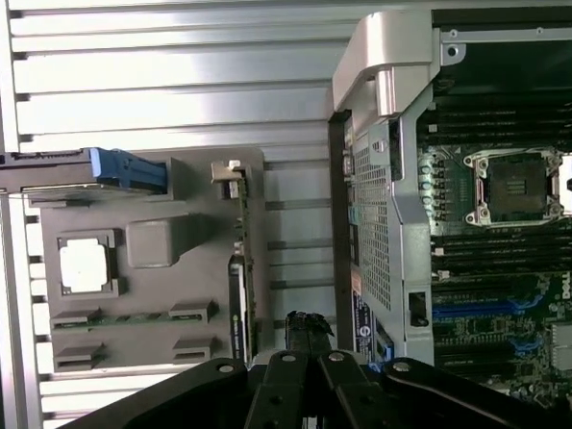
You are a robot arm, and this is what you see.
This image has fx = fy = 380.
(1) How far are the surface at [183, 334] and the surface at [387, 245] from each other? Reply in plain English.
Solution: I get 23.4 cm.
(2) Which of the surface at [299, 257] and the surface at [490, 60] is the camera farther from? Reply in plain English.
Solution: I'd go with the surface at [299, 257].
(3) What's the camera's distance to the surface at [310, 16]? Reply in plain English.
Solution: Depth: 37.1 cm.
